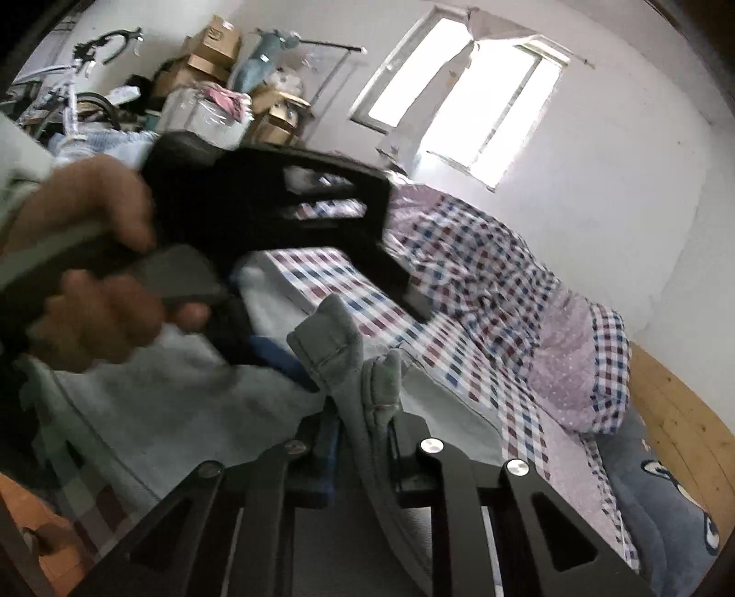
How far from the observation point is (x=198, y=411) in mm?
158

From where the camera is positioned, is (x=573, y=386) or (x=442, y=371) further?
(x=573, y=386)

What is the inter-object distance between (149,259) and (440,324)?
61.2cm

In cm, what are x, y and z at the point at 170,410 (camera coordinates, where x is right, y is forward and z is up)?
(-12.5, 14.7, -6.0)

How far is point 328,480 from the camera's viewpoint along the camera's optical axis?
6.5 cm

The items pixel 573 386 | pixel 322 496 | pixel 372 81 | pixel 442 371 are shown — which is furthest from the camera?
pixel 372 81

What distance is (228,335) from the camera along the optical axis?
0.577 ft

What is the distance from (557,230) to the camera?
3.634ft

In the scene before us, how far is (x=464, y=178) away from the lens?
124.2 centimetres

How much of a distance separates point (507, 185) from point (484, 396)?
1.18m

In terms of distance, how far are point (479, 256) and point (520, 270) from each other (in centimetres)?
17.3

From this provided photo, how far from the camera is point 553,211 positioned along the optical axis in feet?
3.59

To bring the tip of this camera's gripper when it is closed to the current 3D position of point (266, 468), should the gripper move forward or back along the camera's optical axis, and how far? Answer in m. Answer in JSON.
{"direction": "back", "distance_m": 0.065}

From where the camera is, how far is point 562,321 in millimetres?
804

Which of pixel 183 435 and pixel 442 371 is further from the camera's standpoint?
pixel 442 371

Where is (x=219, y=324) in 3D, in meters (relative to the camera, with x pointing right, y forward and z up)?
(-0.094, 0.170, -0.004)

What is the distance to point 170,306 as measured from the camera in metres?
0.10

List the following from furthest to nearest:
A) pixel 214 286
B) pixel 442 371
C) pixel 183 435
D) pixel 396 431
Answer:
pixel 442 371, pixel 183 435, pixel 214 286, pixel 396 431

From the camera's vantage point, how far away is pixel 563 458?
1.391 ft

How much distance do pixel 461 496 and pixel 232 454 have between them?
0.486ft

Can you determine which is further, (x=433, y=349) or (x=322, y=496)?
(x=433, y=349)

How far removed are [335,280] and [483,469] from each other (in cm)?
47.4

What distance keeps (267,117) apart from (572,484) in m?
1.86

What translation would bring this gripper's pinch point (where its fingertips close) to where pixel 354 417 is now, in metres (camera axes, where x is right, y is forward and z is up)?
(-0.004, -0.034, 0.002)

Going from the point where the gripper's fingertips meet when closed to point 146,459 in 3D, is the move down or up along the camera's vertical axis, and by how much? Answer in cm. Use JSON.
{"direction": "down", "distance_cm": 4.6}

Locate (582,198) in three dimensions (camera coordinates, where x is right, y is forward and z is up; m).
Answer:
(1.114, 1.008, 0.606)

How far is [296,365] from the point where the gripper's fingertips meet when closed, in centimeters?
7.7
